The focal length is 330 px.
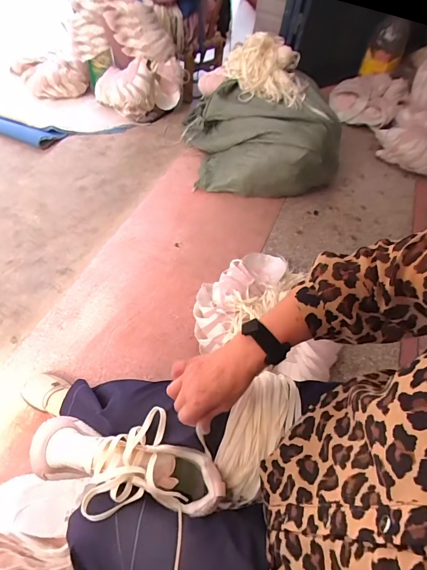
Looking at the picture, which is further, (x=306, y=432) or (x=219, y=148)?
(x=219, y=148)

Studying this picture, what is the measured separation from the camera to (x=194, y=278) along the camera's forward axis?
3.720 feet

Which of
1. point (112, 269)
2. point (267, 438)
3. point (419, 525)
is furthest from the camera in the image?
point (112, 269)

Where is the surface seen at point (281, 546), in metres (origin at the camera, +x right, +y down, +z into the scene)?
(0.068, 0.264, 0.335)

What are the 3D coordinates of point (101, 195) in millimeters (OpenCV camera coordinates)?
(-441, -351, 1298)

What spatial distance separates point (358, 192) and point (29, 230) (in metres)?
1.34

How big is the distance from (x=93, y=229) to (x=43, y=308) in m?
0.34

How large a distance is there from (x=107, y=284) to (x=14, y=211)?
509mm

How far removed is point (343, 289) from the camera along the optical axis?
36.9cm

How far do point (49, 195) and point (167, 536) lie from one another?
130.0cm

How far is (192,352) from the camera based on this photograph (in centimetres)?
98.4

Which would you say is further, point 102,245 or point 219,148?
point 219,148

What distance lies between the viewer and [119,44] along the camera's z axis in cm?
138.3

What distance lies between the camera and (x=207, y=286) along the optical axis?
108.8 cm

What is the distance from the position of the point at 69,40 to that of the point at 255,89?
3.689ft

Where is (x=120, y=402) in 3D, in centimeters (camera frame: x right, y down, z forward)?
(-13.7, 17.2, 48.6)

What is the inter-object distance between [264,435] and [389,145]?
1674mm

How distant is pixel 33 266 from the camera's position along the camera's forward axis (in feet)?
3.59

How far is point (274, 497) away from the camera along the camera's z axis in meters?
0.38

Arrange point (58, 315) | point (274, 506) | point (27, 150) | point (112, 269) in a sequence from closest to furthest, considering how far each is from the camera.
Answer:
point (274, 506)
point (58, 315)
point (112, 269)
point (27, 150)

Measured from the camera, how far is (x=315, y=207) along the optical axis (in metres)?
1.37

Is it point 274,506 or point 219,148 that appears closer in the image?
point 274,506

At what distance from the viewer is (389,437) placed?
24.4 centimetres
